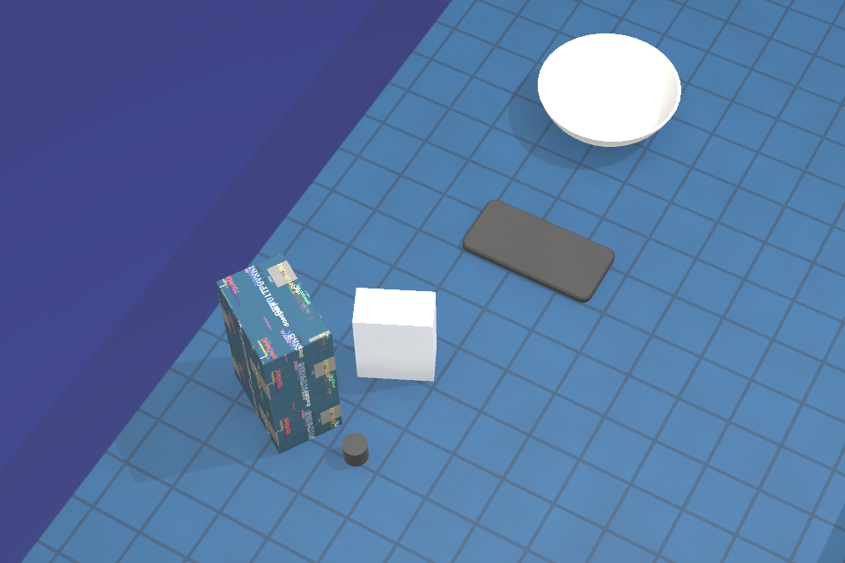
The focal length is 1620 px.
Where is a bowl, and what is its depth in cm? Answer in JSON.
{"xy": [609, 89], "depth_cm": 171.5}
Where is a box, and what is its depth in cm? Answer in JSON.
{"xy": [394, 333], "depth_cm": 145.5}
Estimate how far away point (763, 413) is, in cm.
149.4
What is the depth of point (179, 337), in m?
2.291
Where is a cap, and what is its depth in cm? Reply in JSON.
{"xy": [355, 449], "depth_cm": 145.5}
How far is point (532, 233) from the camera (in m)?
1.604
